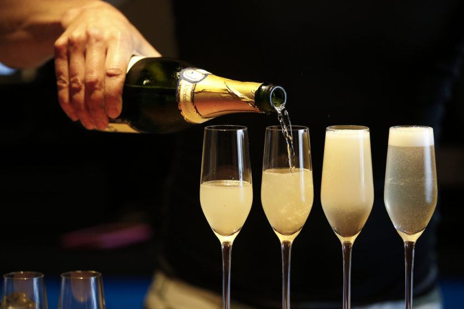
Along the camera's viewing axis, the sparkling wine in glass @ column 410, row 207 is 1.2 m out.
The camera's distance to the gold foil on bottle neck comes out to 1.3 m.
